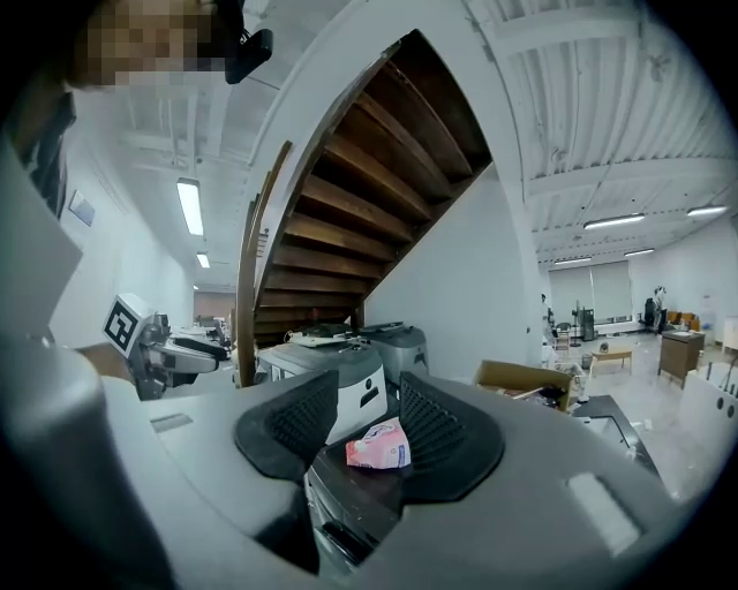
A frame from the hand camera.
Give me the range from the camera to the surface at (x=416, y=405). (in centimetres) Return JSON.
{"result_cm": 9.0}
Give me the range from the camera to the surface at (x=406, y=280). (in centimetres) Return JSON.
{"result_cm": 176.7}
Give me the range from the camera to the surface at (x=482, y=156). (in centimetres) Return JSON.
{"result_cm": 115.5}
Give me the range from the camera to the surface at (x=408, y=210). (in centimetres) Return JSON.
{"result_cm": 137.1}
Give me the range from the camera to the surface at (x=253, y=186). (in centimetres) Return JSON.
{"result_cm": 124.8}
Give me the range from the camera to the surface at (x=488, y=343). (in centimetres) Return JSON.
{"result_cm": 123.3}
